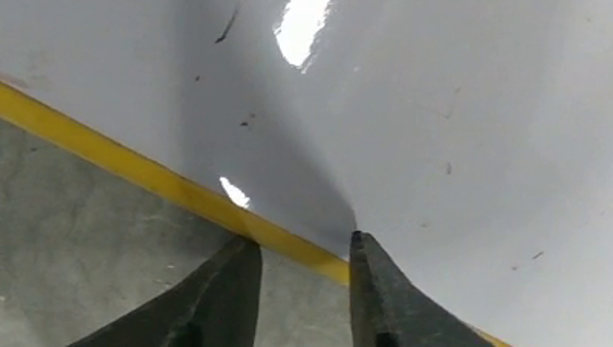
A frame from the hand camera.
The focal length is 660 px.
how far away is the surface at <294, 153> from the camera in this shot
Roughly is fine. About 14 cm
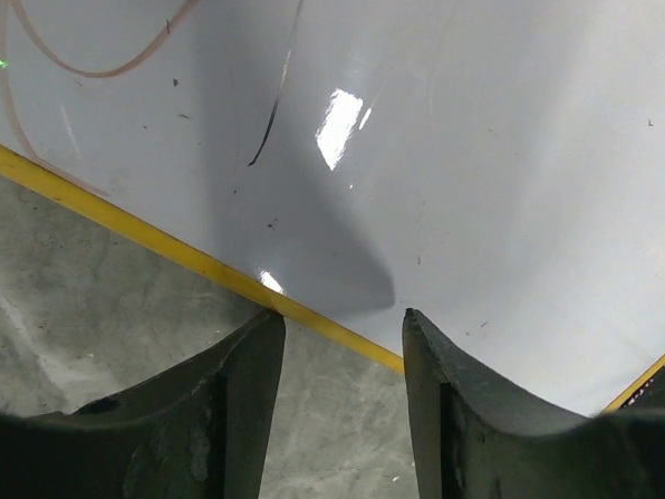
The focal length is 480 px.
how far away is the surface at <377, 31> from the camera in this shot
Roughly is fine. About 12 cm
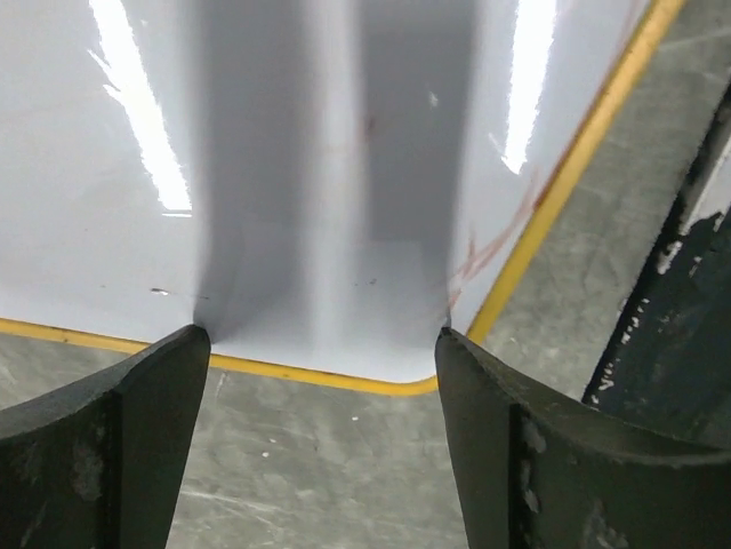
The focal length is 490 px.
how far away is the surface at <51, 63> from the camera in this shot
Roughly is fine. About 10 cm
